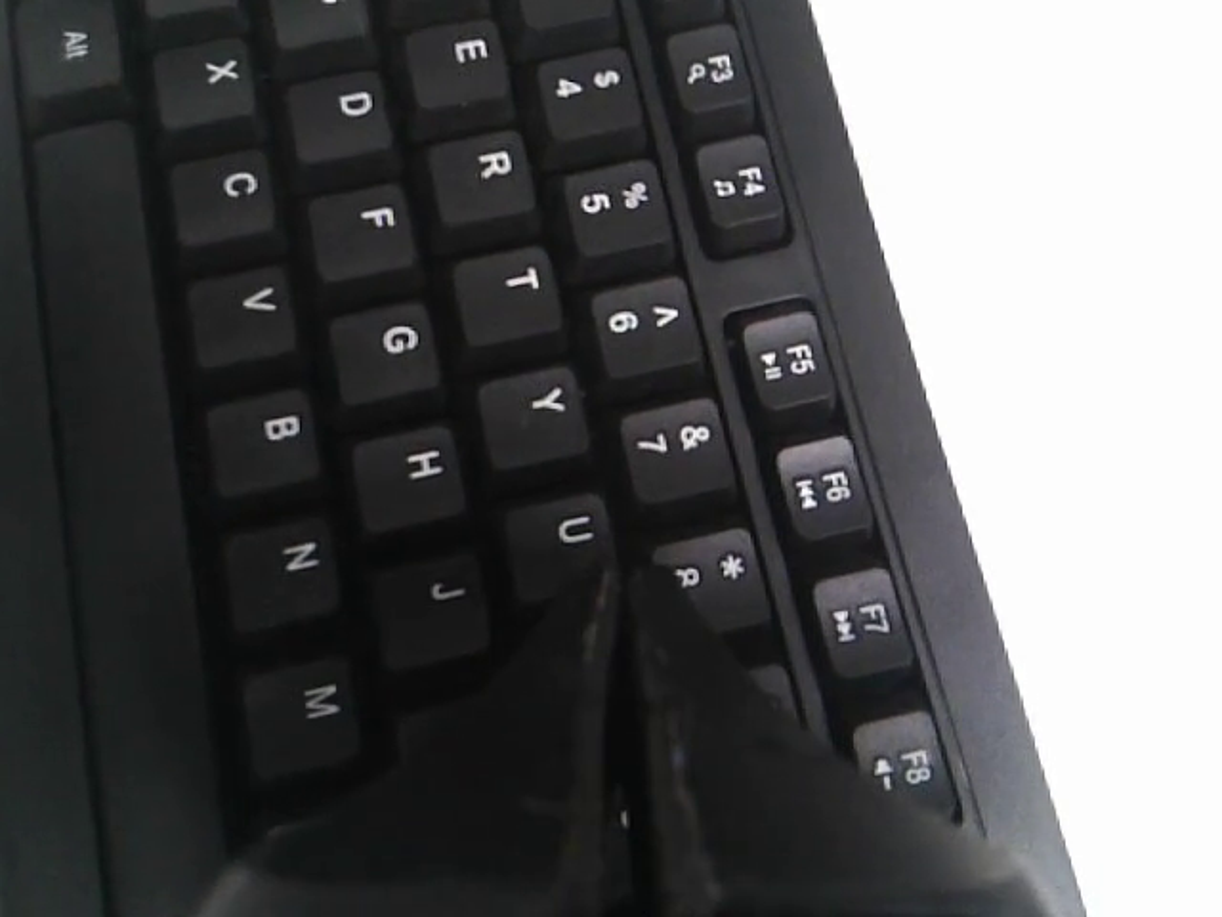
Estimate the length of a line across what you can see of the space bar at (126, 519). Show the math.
Actual size ≈ 1.6 cm
Endpoints: (67, 526), (183, 514)
Apparent size = √((183 - 67)² + (526 - 514)²) = 117 px
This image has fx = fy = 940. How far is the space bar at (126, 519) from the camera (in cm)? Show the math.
Depth = focal length · actual size / apparent size = 940 · 1.6 / 117 = 12.9 cm
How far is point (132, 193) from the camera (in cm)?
14.0
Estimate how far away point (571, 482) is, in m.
0.133
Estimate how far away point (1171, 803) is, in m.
0.147
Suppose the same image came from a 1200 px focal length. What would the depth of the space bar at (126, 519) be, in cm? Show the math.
Depth = focal length · actual size / apparent size = 1200 · 1.6 / 117 = 16.4 cm
